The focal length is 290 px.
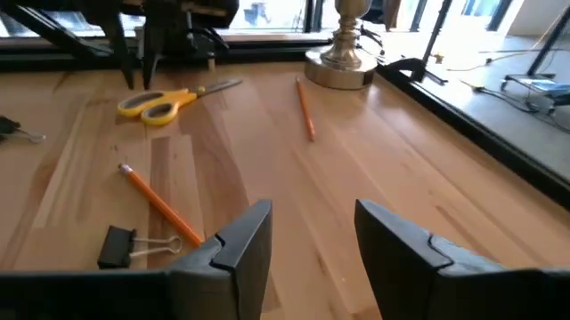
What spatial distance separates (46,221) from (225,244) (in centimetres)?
24.9

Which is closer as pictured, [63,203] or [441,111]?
[63,203]

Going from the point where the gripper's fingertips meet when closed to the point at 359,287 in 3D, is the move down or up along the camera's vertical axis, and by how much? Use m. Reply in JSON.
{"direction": "down", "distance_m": 0.076}

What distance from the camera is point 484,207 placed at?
0.29m

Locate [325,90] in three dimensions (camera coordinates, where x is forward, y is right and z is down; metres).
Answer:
(0.479, 0.058, -0.116)

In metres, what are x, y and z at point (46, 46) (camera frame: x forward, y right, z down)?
(0.449, -0.383, -0.179)

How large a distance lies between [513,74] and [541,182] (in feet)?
10.94

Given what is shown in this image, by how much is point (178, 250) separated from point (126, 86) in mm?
313

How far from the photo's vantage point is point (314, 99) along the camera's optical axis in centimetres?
44.9

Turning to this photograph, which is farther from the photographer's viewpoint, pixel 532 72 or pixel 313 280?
pixel 532 72

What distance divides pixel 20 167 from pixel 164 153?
5.12 inches

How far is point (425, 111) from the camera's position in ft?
1.48

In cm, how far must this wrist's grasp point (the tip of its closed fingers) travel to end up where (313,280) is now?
12.6

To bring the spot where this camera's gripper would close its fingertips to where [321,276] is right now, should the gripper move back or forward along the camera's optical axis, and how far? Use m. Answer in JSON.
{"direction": "forward", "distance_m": 0.108}

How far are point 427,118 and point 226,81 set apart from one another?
0.32 meters

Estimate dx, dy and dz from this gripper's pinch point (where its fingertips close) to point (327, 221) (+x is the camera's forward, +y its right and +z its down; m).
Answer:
(0.151, 0.022, 0.037)

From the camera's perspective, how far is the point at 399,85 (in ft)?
1.68

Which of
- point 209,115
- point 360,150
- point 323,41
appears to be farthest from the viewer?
point 323,41

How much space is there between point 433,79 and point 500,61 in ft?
4.15

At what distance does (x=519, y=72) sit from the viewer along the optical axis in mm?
3068

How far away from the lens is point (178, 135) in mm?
343

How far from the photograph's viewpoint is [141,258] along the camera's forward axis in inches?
8.48

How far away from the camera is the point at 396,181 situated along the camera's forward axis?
1.022ft

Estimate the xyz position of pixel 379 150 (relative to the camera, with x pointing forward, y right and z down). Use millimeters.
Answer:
(356, 110, -12)

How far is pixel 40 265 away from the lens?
204 mm

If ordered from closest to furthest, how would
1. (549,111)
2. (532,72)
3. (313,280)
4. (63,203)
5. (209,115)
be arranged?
(313,280) → (63,203) → (209,115) → (549,111) → (532,72)

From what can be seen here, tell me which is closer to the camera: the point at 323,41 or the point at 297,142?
the point at 297,142
